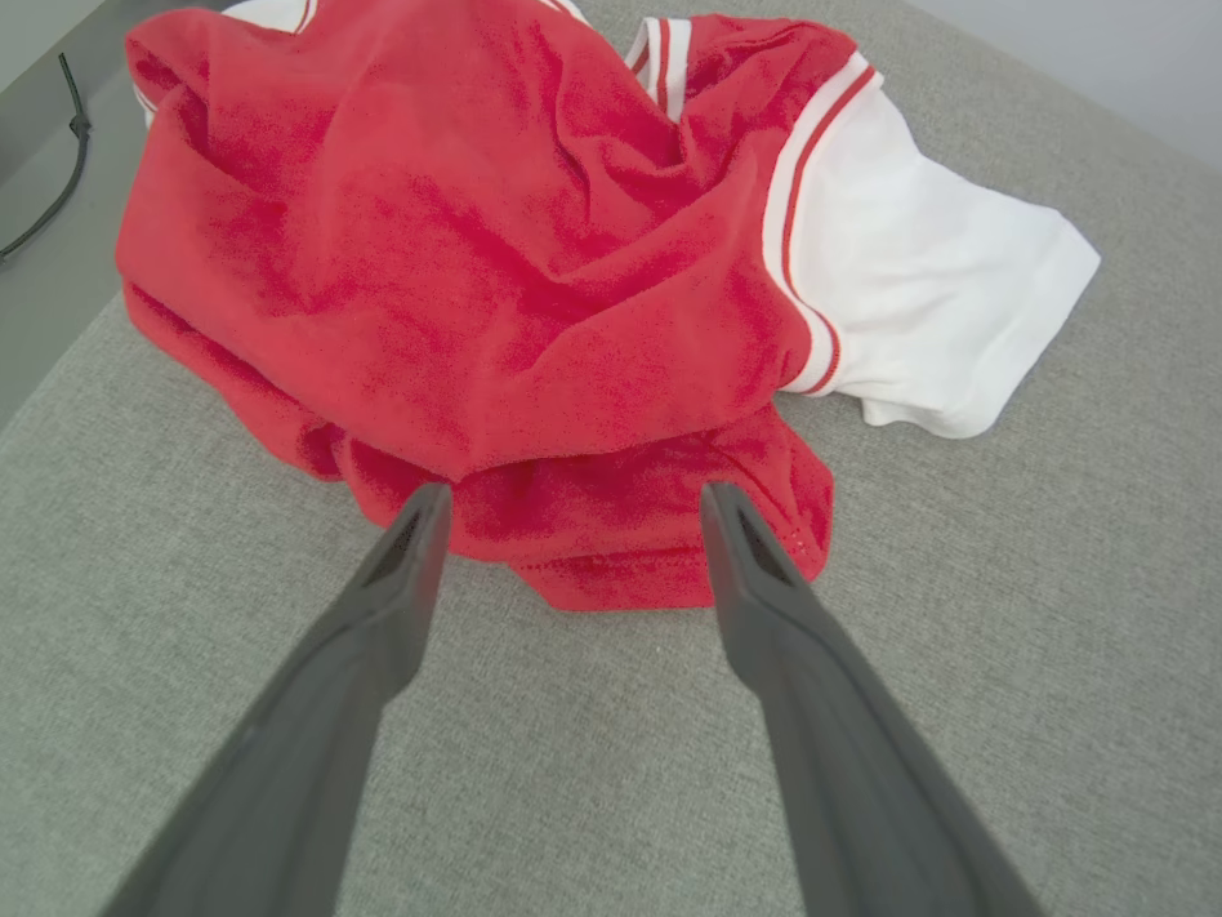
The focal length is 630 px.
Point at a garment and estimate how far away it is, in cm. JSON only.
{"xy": [500, 241], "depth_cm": 16.4}
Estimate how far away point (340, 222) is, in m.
0.16
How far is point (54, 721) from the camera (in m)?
0.17
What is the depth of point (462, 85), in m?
0.18
